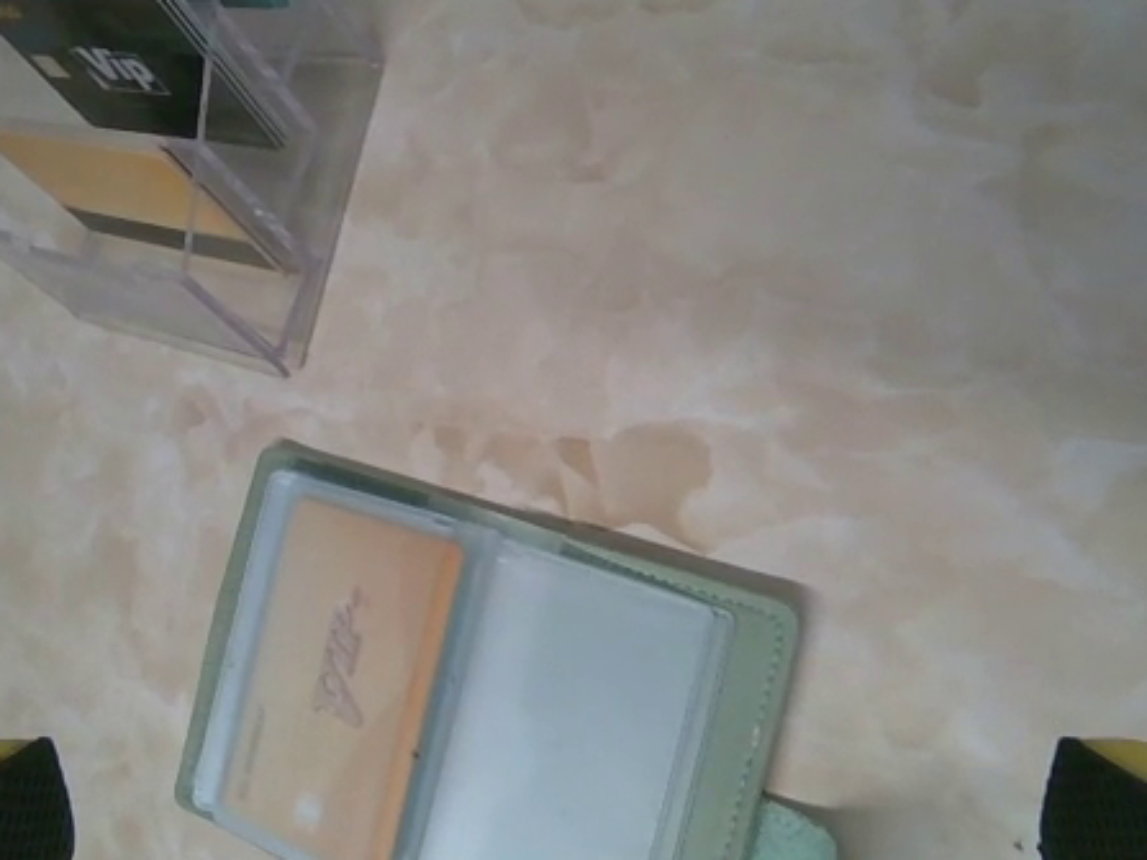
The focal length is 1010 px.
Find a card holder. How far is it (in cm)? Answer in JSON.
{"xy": [486, 717], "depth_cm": 23.7}
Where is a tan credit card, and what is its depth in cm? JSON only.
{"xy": [350, 648], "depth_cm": 25.5}
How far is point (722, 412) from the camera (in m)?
0.228
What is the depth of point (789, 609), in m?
0.210
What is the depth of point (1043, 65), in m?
0.205
